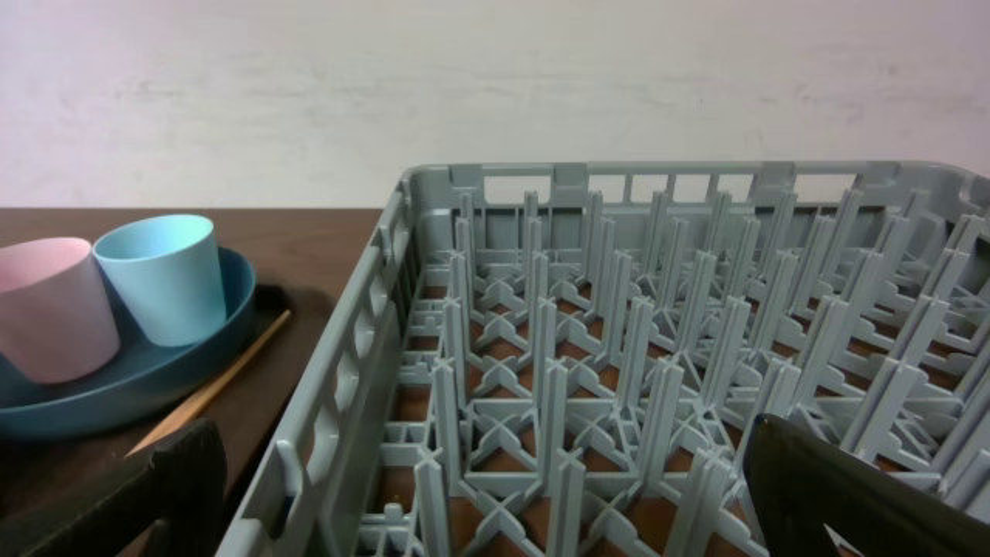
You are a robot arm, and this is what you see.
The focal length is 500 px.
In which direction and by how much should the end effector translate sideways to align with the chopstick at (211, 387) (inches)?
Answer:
left 7.6
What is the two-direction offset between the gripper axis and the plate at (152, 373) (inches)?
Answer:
left 8.1, down 4.2
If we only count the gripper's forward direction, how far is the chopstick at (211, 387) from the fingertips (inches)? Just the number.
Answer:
8.1
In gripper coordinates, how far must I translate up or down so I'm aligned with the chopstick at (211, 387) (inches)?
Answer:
down 5.5
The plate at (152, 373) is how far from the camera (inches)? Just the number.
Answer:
11.9
